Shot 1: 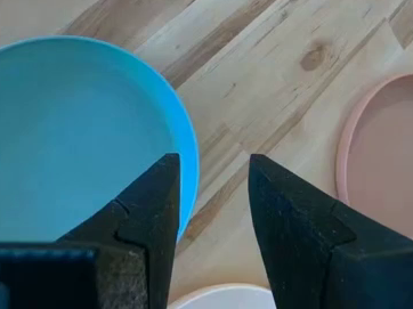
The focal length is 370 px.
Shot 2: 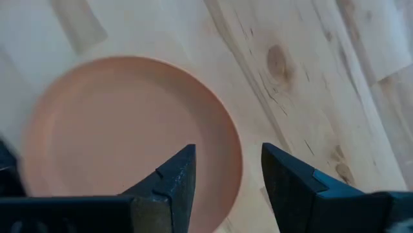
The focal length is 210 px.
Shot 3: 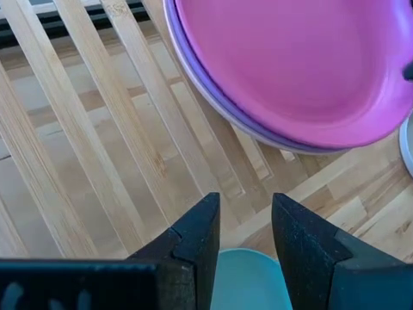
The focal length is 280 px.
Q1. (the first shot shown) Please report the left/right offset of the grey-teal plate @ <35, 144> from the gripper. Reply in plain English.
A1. The arm's lateral step to align the jaws with the grey-teal plate @ <35, 144> is 11.5 centimetres to the left.

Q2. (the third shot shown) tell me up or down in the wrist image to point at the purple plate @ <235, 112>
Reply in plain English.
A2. To aim directly at the purple plate @ <235, 112>, the end effector must shift, in its own camera frame, up.

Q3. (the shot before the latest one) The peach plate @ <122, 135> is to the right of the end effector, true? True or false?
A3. False

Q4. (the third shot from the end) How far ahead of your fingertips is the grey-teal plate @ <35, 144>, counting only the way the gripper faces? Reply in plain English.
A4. Projected onto the approach axis, the distance from the fingertips to the grey-teal plate @ <35, 144> comes to 13.4 centimetres.

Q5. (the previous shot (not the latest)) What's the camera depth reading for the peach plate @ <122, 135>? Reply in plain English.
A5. Along the camera's viewing axis, the peach plate @ <122, 135> is 19.2 centimetres out.

